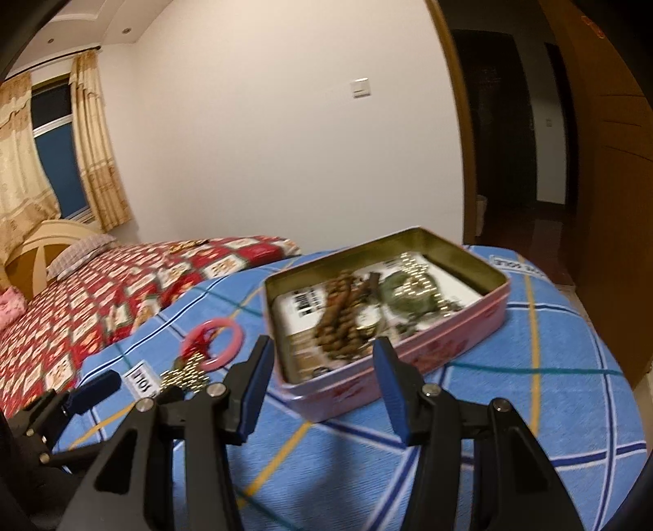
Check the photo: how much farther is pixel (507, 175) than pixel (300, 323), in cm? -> about 165.7 cm
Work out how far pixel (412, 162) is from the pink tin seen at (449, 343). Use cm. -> about 113.1 cm
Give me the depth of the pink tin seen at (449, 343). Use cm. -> about 16.0 cm
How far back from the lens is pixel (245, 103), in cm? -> about 119.2 cm
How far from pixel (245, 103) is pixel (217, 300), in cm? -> about 142.5 cm
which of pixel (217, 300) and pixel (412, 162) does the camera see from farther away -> pixel (412, 162)
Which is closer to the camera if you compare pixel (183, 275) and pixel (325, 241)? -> pixel (183, 275)
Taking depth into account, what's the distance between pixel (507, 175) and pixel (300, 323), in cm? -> about 283.5 cm
